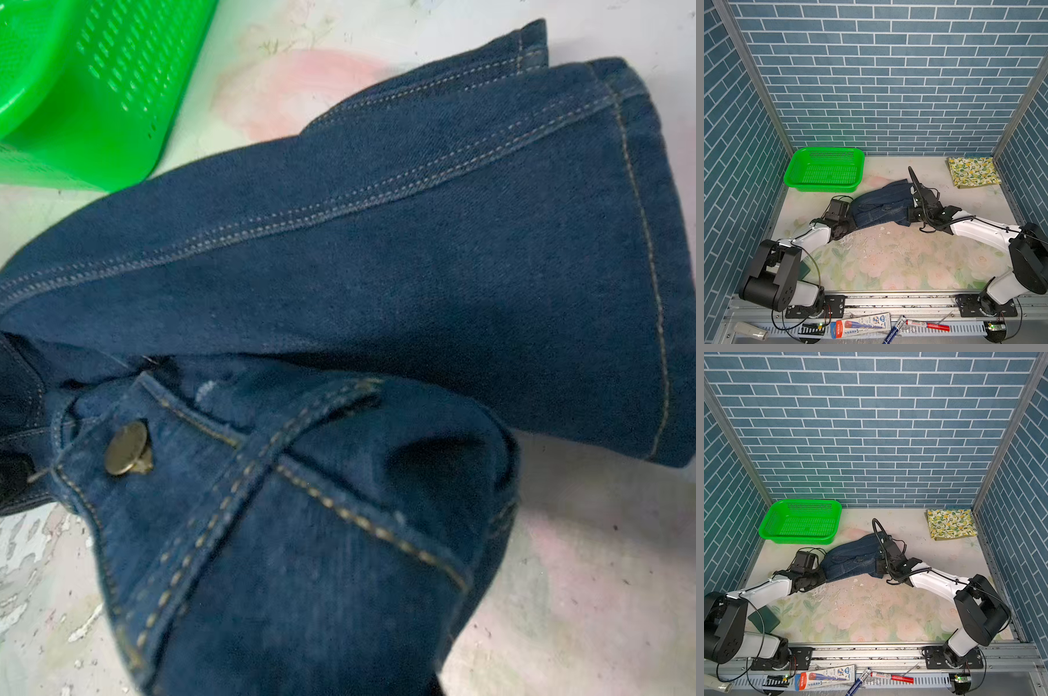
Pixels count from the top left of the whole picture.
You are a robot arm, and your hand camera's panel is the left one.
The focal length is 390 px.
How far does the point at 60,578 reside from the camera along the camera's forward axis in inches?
9.71

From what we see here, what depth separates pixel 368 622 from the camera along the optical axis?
0.072 meters

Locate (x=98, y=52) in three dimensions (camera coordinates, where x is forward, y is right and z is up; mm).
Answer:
(238, -146, 161)

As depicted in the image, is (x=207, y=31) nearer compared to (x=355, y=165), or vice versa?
(x=355, y=165)

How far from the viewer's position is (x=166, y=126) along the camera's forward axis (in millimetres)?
302

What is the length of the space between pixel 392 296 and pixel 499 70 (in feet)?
0.477

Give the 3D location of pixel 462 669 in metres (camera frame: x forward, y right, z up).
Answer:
(0.163, 0.049, -0.129)

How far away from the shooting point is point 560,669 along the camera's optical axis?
0.152m

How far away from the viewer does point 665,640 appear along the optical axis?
14.4 centimetres

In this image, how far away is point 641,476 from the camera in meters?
0.158

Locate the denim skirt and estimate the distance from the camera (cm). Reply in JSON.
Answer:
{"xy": [378, 270], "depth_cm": 16.4}

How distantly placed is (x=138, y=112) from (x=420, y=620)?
322 mm

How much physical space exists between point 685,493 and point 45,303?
288mm

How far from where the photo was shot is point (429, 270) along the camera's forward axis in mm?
162

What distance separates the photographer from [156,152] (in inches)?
11.70

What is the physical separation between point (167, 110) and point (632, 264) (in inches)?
12.44

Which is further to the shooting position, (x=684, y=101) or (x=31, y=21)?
(x=31, y=21)
